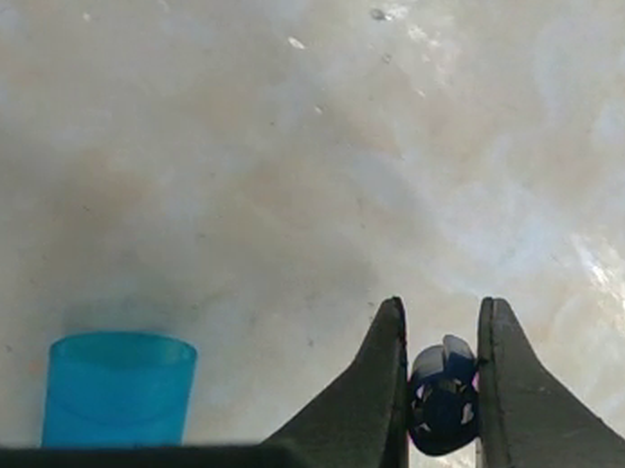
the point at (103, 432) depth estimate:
6.2in
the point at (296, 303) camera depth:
6.9in
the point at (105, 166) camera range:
6.1in
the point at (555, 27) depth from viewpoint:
6.7in
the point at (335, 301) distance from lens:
7.0in
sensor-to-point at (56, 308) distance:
6.4in
